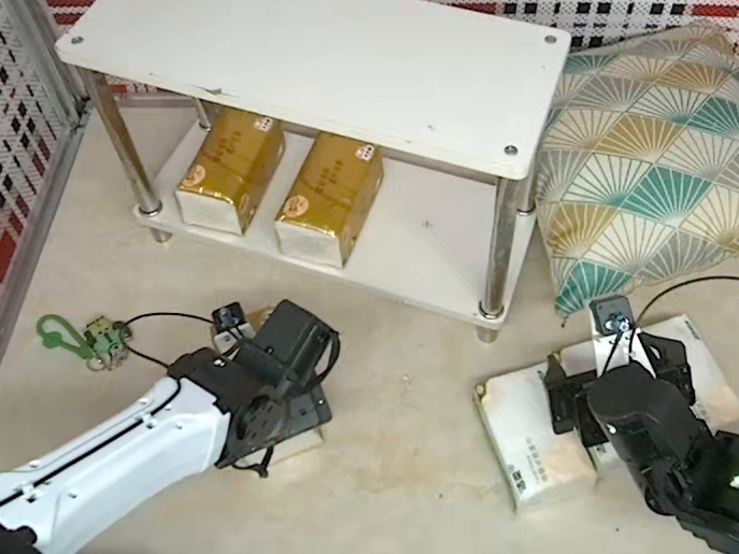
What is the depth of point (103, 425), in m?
0.538
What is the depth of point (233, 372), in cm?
63.5
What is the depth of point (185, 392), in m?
0.595
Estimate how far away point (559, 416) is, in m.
0.757
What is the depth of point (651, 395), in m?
0.608
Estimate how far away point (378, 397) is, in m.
0.927
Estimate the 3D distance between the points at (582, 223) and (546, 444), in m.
0.251
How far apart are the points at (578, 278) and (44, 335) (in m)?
0.658
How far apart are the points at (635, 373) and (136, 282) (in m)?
0.668
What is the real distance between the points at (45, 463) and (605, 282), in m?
0.609
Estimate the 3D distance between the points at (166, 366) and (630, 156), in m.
0.588
